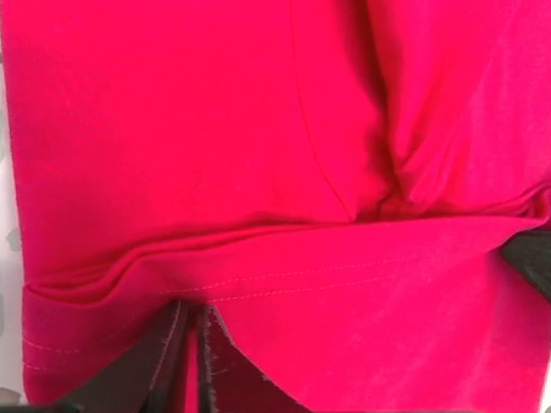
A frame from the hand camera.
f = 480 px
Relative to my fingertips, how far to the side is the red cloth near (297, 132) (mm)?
right 33 mm

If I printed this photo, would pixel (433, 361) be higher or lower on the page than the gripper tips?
lower

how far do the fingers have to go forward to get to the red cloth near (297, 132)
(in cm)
approximately 4 cm

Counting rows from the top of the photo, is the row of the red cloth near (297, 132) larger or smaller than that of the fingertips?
smaller

